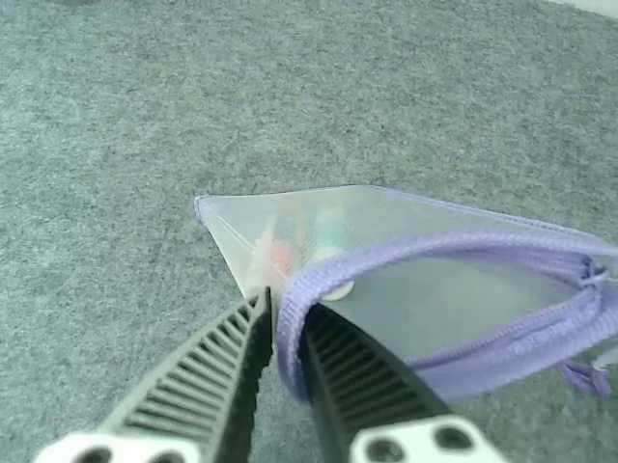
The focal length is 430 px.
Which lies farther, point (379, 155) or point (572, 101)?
point (572, 101)

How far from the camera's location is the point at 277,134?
13.46 inches

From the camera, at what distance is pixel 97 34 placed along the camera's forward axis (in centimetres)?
35.7

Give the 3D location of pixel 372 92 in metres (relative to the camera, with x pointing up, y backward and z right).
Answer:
(0.120, -0.373, 0.056)

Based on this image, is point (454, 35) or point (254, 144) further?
point (454, 35)

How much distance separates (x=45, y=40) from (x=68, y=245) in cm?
18.2

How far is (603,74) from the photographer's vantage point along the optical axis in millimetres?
421

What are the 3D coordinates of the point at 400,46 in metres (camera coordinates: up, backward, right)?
(0.169, -0.399, 0.085)

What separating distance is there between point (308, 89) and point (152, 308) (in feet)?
0.70

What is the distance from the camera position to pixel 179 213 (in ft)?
0.99

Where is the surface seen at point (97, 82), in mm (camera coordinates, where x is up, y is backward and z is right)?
(115, -338, -162)

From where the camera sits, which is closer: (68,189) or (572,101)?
(68,189)

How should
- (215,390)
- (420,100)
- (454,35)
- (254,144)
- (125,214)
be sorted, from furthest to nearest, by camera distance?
(454,35) → (420,100) → (254,144) → (125,214) → (215,390)

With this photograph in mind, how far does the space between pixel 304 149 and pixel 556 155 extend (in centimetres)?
21.6

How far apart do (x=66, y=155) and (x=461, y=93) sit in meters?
0.32

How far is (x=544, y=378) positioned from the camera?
0.29 metres

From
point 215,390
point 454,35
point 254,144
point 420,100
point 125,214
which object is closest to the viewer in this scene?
point 215,390

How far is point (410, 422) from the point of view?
0.262 ft

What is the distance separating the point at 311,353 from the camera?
0.11m

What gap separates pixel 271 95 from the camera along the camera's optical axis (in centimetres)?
35.6

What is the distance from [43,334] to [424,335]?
230 millimetres

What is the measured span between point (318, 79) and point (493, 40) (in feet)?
0.60

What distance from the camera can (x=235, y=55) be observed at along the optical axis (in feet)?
1.21
